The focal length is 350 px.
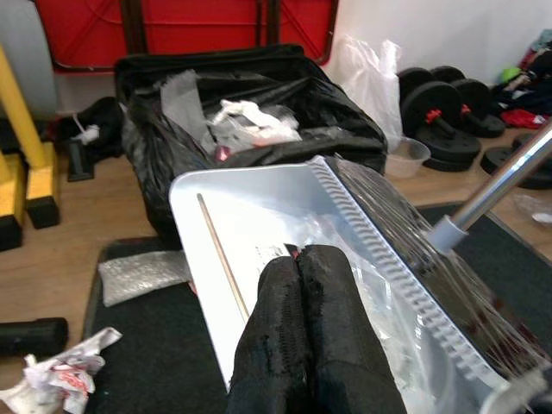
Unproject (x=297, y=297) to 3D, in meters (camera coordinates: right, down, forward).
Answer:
(0.004, 0.020, 0.075)

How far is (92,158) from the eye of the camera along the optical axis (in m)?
0.96

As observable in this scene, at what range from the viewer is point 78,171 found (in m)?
0.91

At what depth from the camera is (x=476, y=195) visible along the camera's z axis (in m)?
0.28

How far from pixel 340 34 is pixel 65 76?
87.4 cm

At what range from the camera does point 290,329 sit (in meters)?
0.07

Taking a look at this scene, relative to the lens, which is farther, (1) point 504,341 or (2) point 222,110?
(2) point 222,110

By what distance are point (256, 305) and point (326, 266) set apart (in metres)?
0.02

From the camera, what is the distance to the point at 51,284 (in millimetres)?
641

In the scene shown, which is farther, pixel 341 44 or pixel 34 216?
pixel 341 44

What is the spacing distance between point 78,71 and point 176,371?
839 mm

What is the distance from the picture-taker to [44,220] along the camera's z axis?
29.86 inches

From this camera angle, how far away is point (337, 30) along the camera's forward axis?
120.3cm

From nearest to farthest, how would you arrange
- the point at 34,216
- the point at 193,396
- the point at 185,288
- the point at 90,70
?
the point at 193,396, the point at 185,288, the point at 34,216, the point at 90,70

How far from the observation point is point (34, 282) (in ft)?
2.11

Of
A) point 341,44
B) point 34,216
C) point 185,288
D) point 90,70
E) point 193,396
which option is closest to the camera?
point 193,396

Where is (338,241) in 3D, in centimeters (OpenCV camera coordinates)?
(4.6, 2.9, 27.6)

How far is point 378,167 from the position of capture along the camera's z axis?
2.330ft

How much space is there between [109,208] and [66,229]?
10.0 centimetres

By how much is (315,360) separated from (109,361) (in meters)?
0.57

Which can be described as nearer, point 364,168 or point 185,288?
point 364,168

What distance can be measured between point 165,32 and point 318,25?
18.55 inches

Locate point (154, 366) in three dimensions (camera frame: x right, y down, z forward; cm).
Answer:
(-18.8, 24.5, 52.0)
